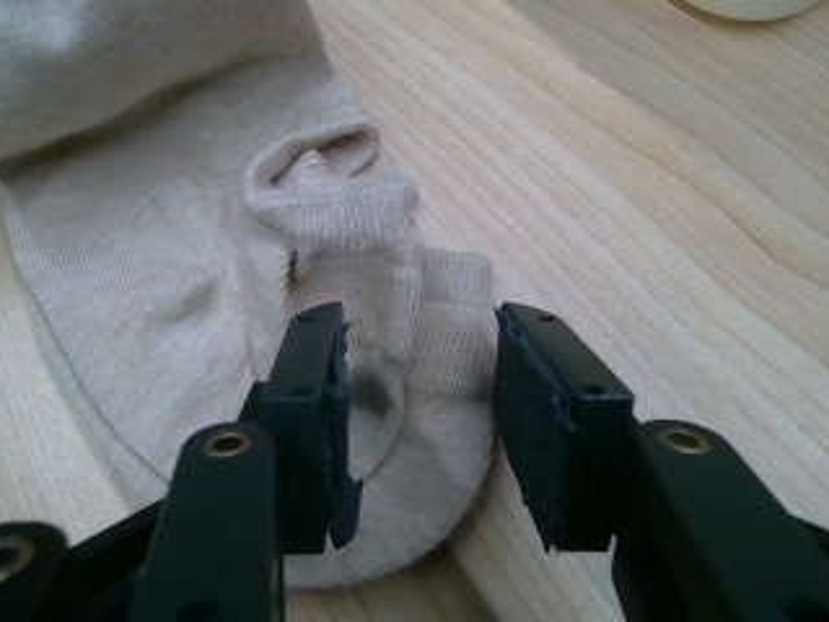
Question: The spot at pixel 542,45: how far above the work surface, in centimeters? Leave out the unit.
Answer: 0.0

